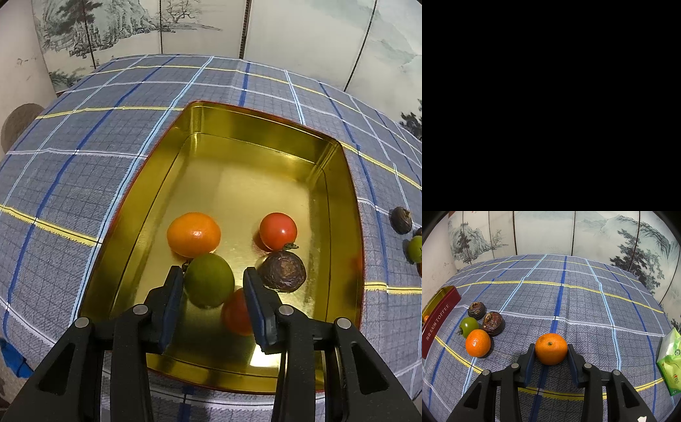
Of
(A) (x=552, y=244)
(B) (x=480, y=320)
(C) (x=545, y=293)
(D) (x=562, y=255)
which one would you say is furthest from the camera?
(A) (x=552, y=244)

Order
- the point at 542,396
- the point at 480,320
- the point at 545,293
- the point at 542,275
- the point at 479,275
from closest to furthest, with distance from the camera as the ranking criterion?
the point at 542,396, the point at 480,320, the point at 545,293, the point at 542,275, the point at 479,275

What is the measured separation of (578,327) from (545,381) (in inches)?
3.59

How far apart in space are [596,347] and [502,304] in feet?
0.617

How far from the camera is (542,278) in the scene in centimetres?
25.1

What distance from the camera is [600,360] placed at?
116mm

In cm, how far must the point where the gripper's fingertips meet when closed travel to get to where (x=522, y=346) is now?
4.1

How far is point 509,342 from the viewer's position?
0.132m

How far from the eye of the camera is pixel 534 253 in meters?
0.721

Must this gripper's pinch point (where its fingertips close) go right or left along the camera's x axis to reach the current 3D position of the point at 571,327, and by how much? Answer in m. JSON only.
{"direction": "right", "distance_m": 0.030}

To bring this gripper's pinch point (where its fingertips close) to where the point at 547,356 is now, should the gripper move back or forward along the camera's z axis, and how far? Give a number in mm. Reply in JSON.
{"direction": "back", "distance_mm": 29}

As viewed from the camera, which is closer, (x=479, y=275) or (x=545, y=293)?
(x=545, y=293)

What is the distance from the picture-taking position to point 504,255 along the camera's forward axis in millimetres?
809

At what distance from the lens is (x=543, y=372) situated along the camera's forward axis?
0.107 metres

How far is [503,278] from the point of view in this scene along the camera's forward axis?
0.863ft

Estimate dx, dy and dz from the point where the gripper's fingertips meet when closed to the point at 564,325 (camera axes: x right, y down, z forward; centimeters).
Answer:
(2.0, -3.0, 2.4)

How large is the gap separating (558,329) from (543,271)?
21.7 centimetres

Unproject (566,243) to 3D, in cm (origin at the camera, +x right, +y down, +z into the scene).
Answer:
(12.7, -62.2, 61.1)

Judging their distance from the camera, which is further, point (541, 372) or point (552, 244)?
point (552, 244)

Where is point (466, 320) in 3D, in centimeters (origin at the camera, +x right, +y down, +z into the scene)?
(-13.4, -0.2, 11.6)

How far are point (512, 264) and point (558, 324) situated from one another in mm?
368

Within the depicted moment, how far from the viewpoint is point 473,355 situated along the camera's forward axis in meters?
0.095

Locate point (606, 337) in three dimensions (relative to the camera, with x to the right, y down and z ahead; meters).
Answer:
(0.088, 0.025, 0.139)

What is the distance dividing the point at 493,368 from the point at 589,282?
0.290m

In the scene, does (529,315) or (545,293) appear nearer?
(529,315)

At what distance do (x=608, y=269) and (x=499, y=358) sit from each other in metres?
0.496

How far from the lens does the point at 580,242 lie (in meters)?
0.577
